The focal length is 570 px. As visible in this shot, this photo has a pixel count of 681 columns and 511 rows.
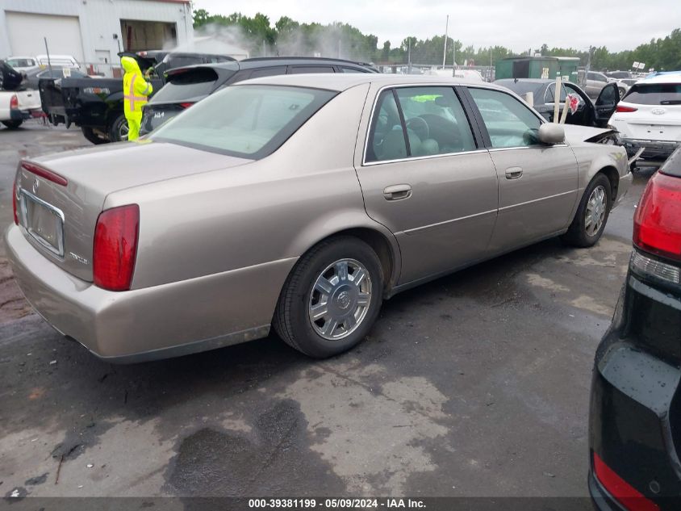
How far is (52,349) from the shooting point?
349cm

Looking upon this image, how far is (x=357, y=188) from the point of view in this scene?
3238 mm

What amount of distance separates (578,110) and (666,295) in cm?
1046

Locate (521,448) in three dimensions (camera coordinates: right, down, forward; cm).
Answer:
(83, 88, 262)

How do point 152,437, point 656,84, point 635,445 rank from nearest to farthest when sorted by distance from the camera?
point 635,445 < point 152,437 < point 656,84

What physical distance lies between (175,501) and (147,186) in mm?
1353

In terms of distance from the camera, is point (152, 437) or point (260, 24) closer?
point (152, 437)

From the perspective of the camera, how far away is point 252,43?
36472mm

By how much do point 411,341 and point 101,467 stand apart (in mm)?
1920

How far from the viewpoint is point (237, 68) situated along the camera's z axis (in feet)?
21.7

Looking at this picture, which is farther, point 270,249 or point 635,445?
point 270,249

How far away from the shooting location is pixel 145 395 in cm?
304

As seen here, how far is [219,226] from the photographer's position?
2.67m

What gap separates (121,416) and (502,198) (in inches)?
113

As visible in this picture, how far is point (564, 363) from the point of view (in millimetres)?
3359

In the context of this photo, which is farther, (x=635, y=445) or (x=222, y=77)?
(x=222, y=77)

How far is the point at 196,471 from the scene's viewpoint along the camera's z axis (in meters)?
2.47

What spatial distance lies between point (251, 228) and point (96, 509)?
1354 mm

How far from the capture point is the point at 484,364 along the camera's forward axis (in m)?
3.34

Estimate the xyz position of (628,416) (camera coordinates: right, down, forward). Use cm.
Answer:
(82, 46, 163)

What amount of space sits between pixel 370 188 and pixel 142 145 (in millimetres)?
1387

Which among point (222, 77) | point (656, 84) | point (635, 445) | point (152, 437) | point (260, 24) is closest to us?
point (635, 445)

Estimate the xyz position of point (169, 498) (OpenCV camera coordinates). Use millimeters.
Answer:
(-694, 982, 2317)
